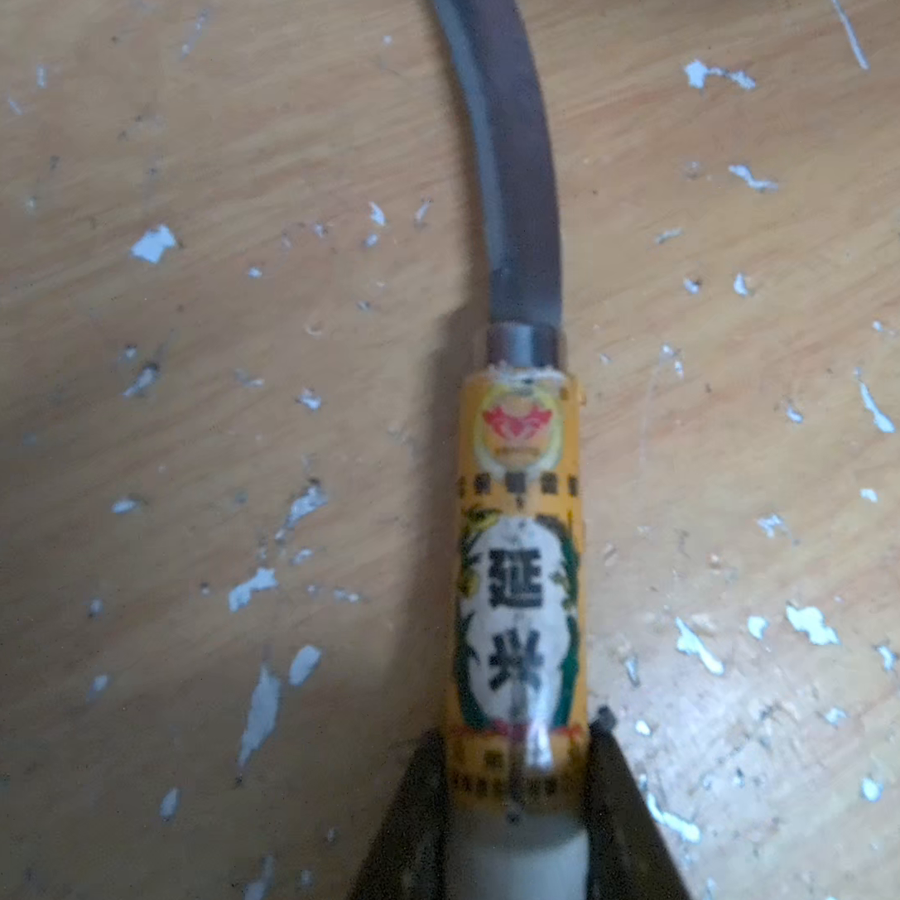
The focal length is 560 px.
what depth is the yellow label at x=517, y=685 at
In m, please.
0.081 m
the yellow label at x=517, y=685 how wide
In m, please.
0.020 m
